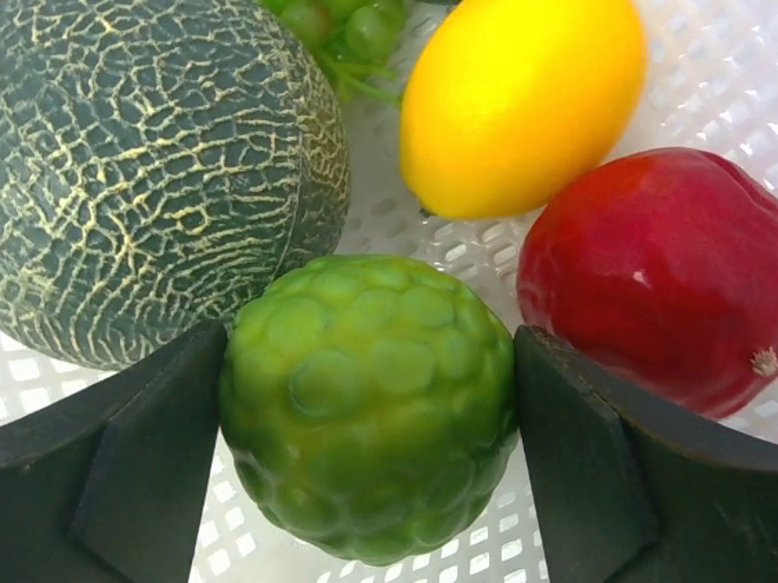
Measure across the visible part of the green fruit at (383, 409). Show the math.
Physical size ≈ 6.3 cm
Endpoints: (221, 415), (513, 405)
Size in the image = √((513 - 221)² + (415 - 405)²) = 292 px
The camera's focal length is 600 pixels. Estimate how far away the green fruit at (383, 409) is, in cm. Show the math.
Distance = focal length × physical size / size in the image = 600 × 6.3 / 292 = 12.9 cm
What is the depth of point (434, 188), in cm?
18.3
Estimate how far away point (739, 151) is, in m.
0.178
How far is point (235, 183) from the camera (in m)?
0.138
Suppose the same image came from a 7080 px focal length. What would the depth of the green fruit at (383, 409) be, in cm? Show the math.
Distance = focal length × physical size / size in the image = 7080 × 6.3 / 292 = 152.8 cm
